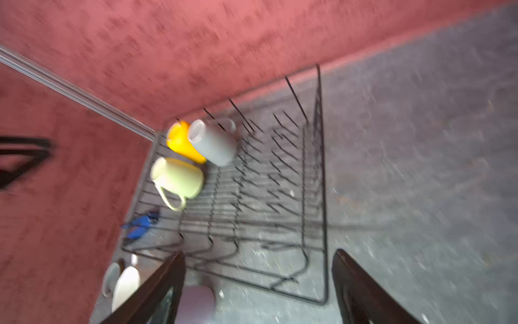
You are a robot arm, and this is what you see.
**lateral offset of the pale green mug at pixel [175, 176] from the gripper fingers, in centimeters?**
left: 18.9 centimeters

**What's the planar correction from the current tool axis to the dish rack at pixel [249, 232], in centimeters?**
left: 1.1 centimeters, down: 22.2 centimeters

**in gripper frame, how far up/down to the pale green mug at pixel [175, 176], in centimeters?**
down: 14.6 centimeters

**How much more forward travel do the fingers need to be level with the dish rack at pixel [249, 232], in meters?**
around 0.220 meters

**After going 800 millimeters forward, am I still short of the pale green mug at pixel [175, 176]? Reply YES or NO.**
NO

